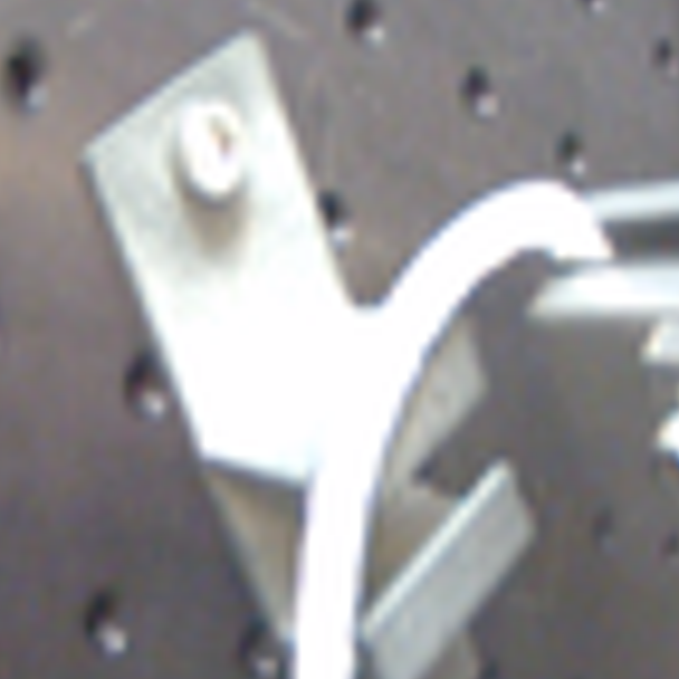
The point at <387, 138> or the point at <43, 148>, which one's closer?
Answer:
point at <43, 148>
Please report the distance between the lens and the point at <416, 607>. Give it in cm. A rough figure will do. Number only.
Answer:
12
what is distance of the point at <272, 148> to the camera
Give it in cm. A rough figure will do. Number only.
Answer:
13
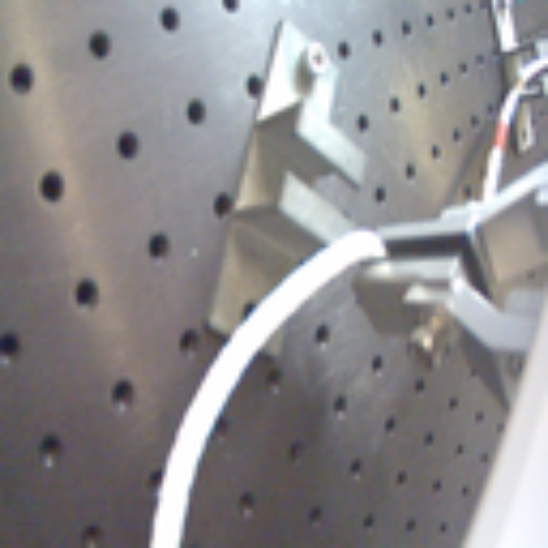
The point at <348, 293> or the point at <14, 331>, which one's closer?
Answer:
point at <14, 331>
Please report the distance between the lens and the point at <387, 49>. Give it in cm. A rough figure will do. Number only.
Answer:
19
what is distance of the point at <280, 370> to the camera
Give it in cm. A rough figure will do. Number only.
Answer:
15
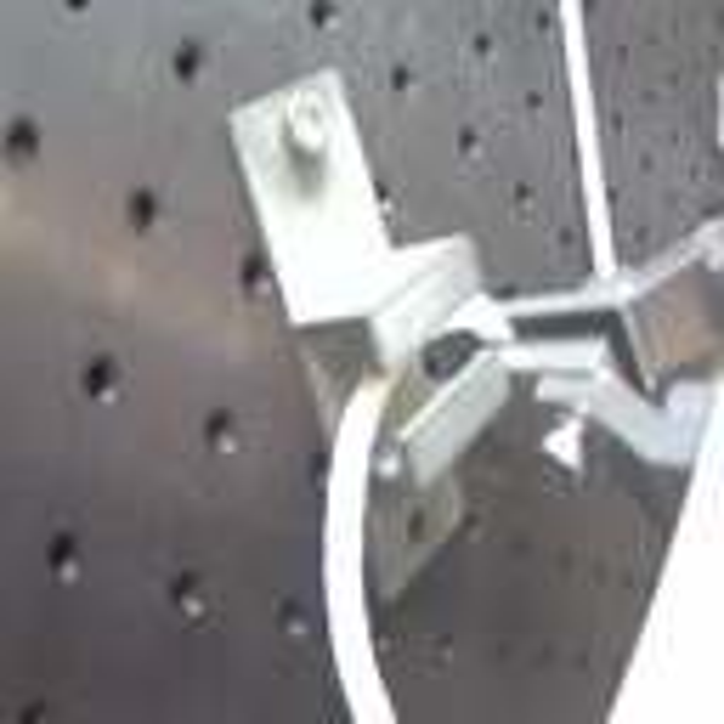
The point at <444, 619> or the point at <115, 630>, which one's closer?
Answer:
point at <115, 630>
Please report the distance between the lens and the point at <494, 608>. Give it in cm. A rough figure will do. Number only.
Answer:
16
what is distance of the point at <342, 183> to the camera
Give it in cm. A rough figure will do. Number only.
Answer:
12
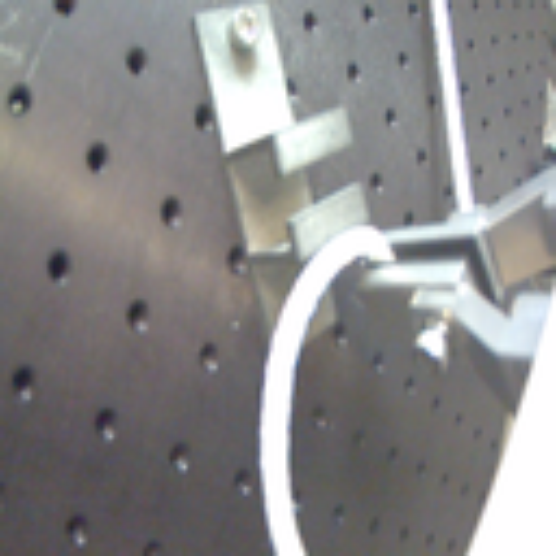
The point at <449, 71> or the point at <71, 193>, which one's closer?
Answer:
point at <71, 193>
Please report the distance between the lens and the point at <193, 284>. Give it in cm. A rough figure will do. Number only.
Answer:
13
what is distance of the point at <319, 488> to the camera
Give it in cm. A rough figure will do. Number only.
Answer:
16
